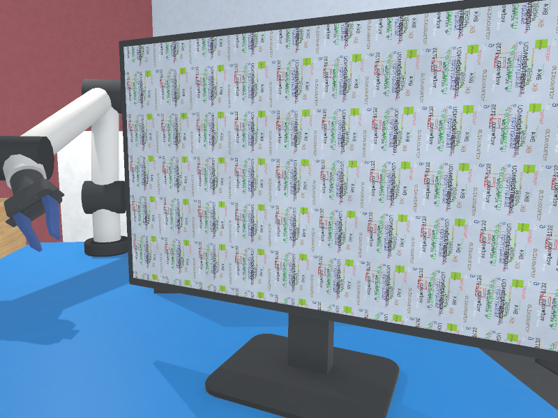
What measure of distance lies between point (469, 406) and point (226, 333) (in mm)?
361

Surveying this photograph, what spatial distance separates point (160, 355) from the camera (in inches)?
23.74

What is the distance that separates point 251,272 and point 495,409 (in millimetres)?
330

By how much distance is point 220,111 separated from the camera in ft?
1.77

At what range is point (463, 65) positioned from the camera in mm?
421

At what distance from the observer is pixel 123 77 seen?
0.60 m

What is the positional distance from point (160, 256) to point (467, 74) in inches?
17.98

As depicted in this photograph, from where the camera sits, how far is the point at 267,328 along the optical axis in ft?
2.29

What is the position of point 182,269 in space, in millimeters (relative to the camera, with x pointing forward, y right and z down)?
(599, -138, 87)

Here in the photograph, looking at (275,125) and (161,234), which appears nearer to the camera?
(275,125)

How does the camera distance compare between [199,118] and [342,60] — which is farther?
[199,118]

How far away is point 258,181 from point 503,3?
31.7cm

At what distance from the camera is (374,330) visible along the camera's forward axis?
69.4 cm

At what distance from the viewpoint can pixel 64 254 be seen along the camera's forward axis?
114.9 cm

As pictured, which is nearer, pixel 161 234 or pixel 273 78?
pixel 273 78

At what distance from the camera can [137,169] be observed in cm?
60.9

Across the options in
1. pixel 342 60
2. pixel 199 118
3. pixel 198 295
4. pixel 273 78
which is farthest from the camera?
pixel 198 295

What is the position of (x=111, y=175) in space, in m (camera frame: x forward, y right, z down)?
(1.144, -0.455, -0.090)

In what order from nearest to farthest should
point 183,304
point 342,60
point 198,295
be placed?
point 342,60 → point 198,295 → point 183,304

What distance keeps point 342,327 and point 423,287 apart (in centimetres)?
26.8

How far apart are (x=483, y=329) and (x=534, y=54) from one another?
28.0 cm

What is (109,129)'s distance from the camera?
114.7 cm

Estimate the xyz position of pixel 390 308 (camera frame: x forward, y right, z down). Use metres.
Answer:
(0.484, 0.128, 0.115)
